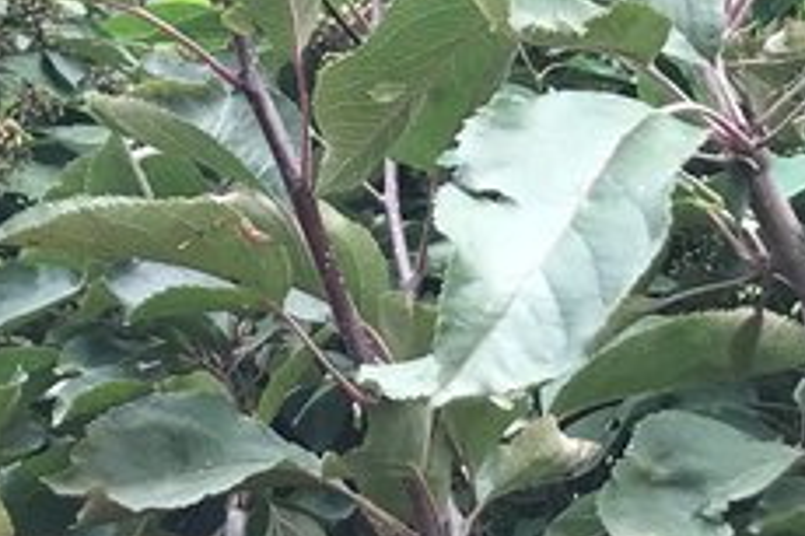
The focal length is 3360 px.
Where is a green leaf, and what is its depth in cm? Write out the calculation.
Pixel: (544, 239)
Edges: (439, 401), (631, 103)
Size in pixels = sqrt((631 - 439)^2 + (401 - 103)^2) = 354 px
Actual size: about 7.0 cm
Distance from the camera = focal length * actual size / size in pixels = 3360 * 7.0 / 354 = 66.4 cm
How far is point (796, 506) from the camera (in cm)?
79.7
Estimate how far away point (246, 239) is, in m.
0.81
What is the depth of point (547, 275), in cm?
66.1
